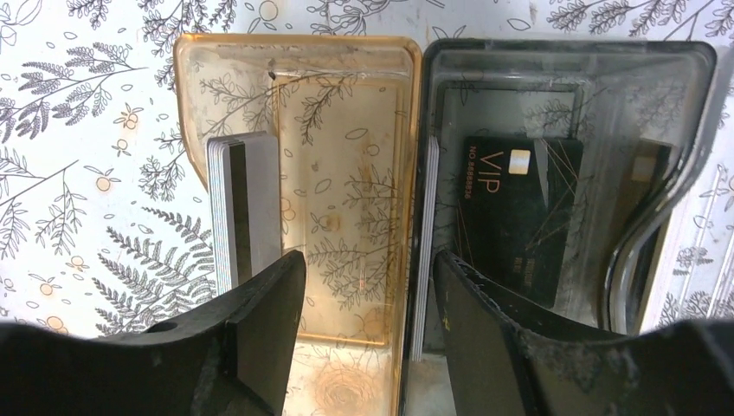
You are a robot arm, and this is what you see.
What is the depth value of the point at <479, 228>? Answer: ~0.183 metres.
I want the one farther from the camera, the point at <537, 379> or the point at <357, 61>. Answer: The point at <357, 61>.
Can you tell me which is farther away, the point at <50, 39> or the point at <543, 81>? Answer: The point at <50, 39>.
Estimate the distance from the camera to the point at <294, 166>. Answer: ~0.192 metres.
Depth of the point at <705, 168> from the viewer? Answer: ~0.167 metres.
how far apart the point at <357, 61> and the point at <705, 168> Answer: ~0.166 metres.
